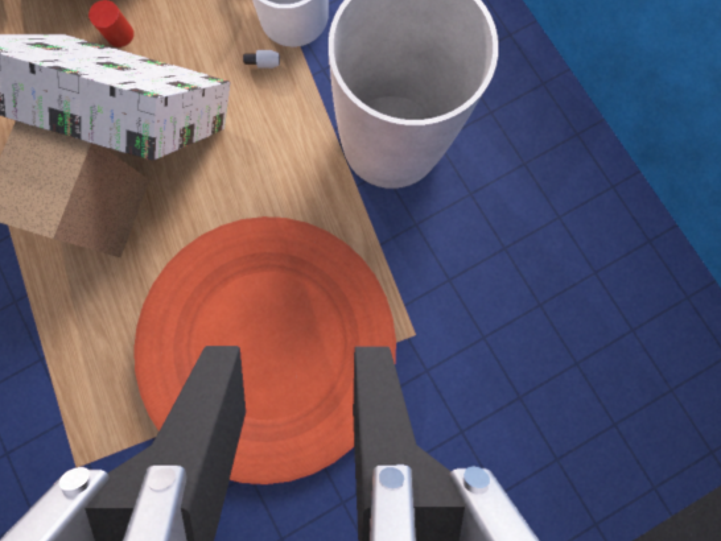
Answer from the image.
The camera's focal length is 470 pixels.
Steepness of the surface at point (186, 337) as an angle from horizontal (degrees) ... 19
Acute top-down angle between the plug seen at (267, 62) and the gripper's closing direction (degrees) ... 1
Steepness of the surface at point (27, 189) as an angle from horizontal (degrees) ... 0
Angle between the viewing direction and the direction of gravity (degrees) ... 6
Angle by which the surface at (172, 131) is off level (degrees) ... 90
